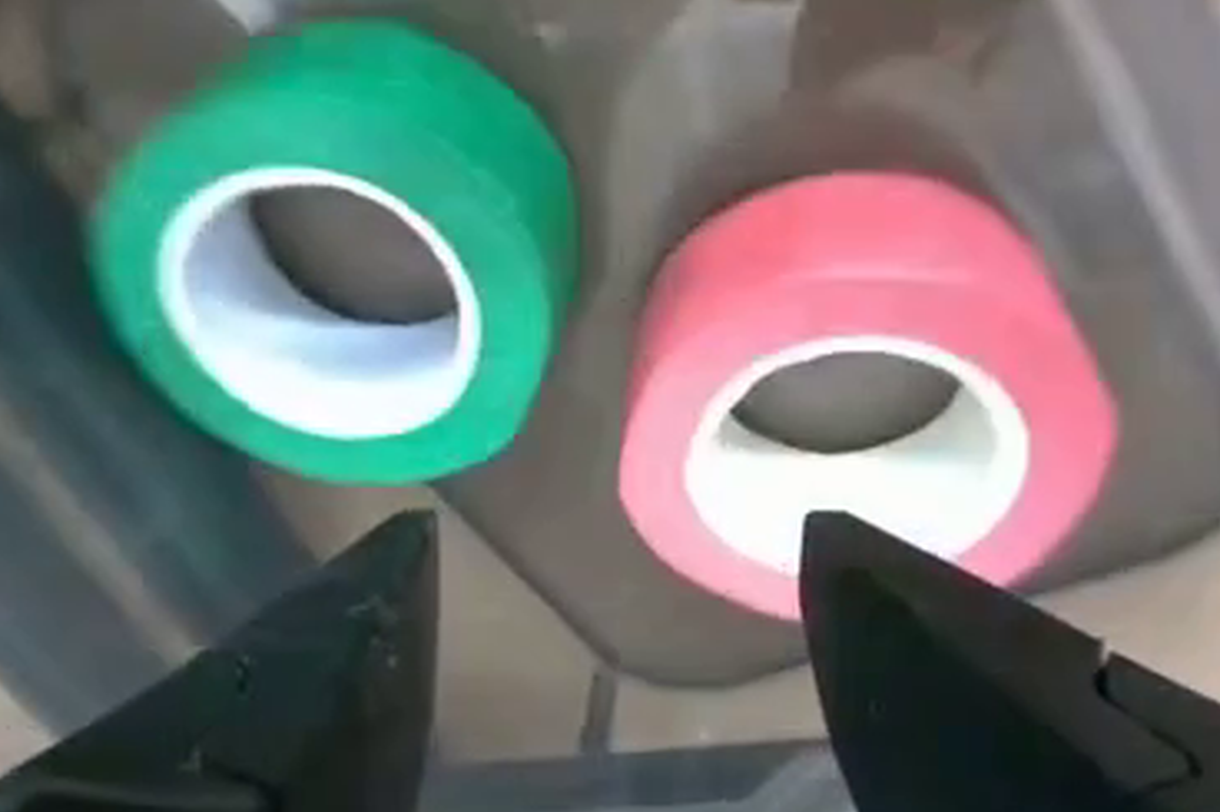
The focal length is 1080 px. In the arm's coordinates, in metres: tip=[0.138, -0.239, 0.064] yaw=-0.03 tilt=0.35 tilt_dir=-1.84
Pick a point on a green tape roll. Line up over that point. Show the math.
Green tape roll: pixel (349, 107)
Spot straight below the gripper: (628, 219)
Error right in the image ~ -0.035 m
Error up in the image ~ 0.028 m
Image right, in the arm's axes = (cos(yaw), sin(yaw)) = (cos(-0.03), sin(-0.03)) = (1.000, -0.030)
Image up, in the arm's axes = (-sin(yaw), cos(yaw)) = (0.030, 1.000)
Move = error right * image right + error up * image up = -0.035 * (1.000, -0.030) + 0.028 * (0.030, 1.000) = (-0.034, 0.029) m
New position = tip + move = (0.138, -0.239) + (-0.034, 0.029) = (0.104, -0.210) m
Distance to move = sqrt((-0.034)**2 + 0.029**2) = 0.045 m
Lined up already (within 0.02 m)? 0.045 >= 0.02, so no
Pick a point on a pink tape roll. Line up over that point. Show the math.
Pink tape roll: pixel (863, 263)
Spot straight below the gripper: (628, 219)
Error right in the image ~ 0.028 m
Error up in the image ~ 0.012 m (as if seen from straight overhead; perspective puts the point's pixel below the landing spot)
Image right, in the arm's axes = (cos(yaw), sin(yaw)) = (cos(-0.03), sin(-0.03)) = (1.000, -0.030)
Image up, in the arm's axes = (-sin(yaw), cos(yaw)) = (0.030, 1.000)
Move = error right * image right + error up * image up = 0.028 * (1.000, -0.030) + 0.012 * (0.030, 1.000) = (0.028, 0.011) m
New position = tip + move = (0.138, -0.239) + (0.028, 0.011) = (0.166, -0.228) m
Distance to move = sqrt(0.028**2 + 0.011**2) = 0.030 m
Lined up already (within 0.02 m)? 0.030 >= 0.02, so no
